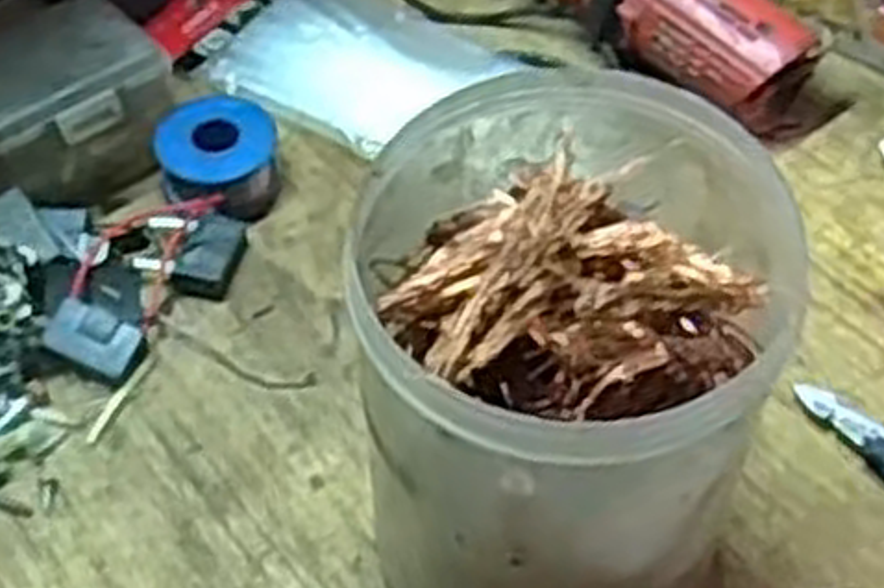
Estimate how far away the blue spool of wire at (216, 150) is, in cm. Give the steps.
Opposite edges: (153, 157), (278, 157)
Real span ≈ 5.7 cm
Span in pixels = 278 − 153 = 125 px
Focal length ≈ 1430 px
Depth = focal length × real span / span in pixels = 1430 × 5.7 / 125 = 65.2 cm
